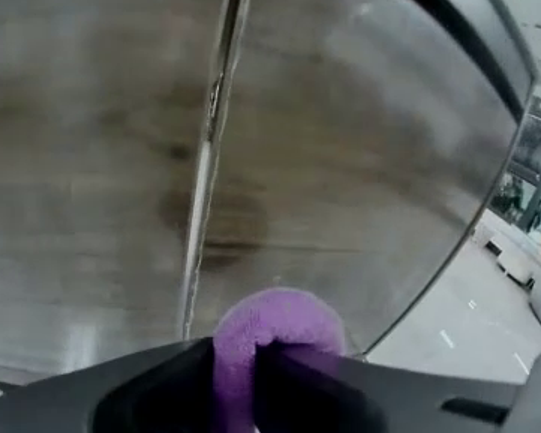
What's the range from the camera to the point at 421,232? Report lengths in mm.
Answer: 247 mm
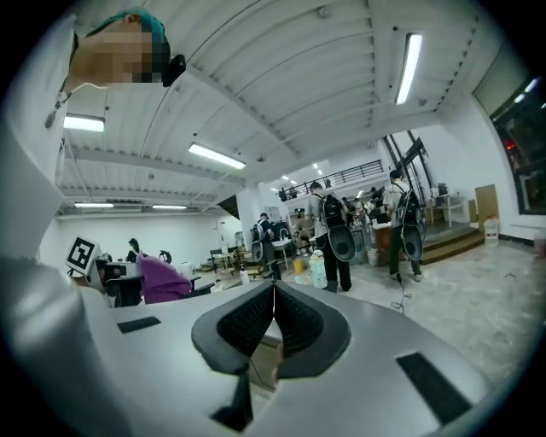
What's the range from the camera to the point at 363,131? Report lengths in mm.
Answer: 2211 mm
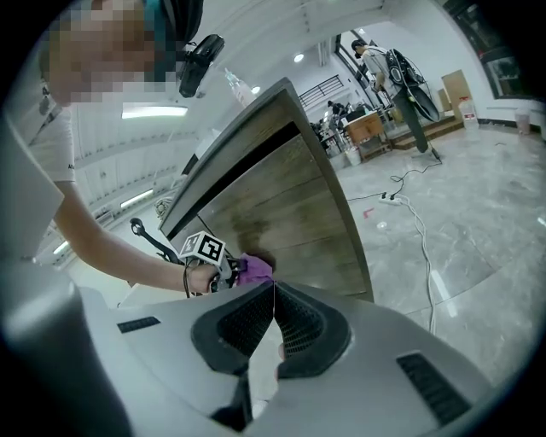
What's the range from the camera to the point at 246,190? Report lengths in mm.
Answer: 273 mm
